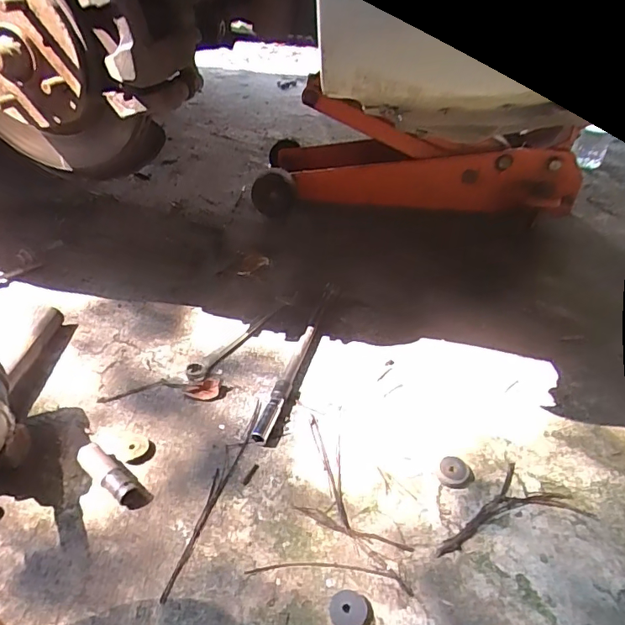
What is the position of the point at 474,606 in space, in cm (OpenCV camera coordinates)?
(14.1, 25.6, 41.2)

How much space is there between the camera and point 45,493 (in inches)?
19.29

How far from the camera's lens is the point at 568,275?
79.3 cm

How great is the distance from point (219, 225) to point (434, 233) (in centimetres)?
44.8

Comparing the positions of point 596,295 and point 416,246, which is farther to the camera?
point 416,246

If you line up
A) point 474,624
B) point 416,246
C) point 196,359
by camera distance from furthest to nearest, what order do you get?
point 416,246
point 196,359
point 474,624

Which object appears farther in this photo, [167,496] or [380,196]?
[380,196]

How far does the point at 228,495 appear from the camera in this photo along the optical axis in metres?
0.49

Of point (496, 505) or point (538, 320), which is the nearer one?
point (496, 505)

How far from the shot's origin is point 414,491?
1.637 ft

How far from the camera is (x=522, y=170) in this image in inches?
36.51

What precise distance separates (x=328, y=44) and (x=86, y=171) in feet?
1.31

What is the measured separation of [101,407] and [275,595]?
310 millimetres

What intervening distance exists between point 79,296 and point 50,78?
0.38m

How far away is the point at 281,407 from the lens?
57.7cm

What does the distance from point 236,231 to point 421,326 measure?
0.47 m

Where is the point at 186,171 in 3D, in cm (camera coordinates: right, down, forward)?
(-30.5, -34.2, 115.2)

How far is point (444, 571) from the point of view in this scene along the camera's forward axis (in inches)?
17.11

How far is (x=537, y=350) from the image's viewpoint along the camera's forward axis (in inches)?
26.90

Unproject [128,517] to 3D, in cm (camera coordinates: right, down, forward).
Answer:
(-18.4, 20.4, 47.3)

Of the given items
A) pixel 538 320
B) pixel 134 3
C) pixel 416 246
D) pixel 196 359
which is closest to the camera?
pixel 134 3

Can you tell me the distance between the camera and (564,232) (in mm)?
874

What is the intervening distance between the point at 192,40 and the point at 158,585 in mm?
543
